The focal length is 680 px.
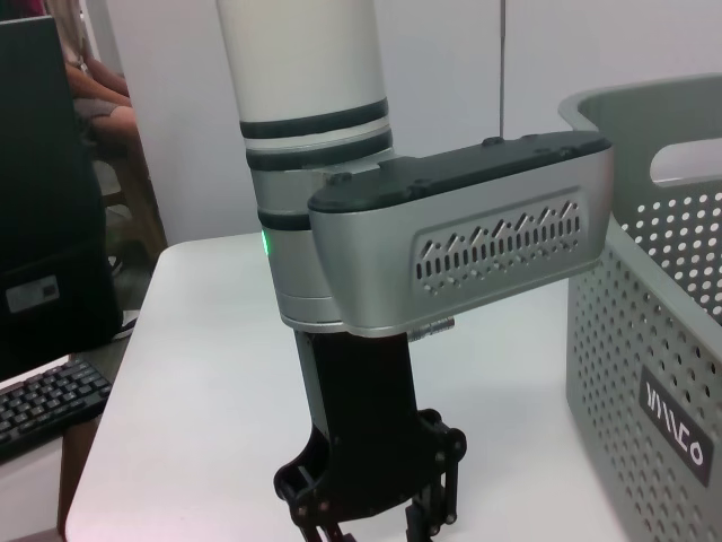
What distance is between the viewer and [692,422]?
0.27 meters

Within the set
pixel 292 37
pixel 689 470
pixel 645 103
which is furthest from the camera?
pixel 645 103

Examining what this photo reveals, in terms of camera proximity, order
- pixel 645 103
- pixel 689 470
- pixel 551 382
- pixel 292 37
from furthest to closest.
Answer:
pixel 551 382 → pixel 645 103 → pixel 689 470 → pixel 292 37

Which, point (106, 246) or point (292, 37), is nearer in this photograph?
point (292, 37)

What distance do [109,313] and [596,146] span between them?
65.1cm

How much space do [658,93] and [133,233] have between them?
6.926 feet

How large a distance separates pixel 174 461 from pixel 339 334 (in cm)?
22.5

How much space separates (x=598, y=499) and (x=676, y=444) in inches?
4.03

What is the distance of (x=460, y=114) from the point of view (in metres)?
0.74

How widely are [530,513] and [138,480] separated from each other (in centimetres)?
23.1

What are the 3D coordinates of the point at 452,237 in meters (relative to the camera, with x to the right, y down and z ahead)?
(0.028, -0.012, 0.223)

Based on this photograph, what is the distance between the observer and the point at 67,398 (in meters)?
0.80

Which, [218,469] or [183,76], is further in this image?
[183,76]

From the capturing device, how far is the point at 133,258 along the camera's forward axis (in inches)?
89.47

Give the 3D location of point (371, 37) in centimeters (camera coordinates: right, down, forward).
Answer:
(0.1, -8.0, 23.1)

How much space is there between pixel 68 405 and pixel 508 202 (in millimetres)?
701

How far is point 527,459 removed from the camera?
401mm

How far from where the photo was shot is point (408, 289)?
222mm

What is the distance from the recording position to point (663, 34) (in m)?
0.72

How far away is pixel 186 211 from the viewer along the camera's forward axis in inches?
30.24

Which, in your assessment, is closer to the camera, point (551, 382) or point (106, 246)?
point (551, 382)

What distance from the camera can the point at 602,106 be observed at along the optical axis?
0.38 m

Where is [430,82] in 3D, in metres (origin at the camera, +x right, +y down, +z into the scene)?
(0.066, -0.201, 0.720)
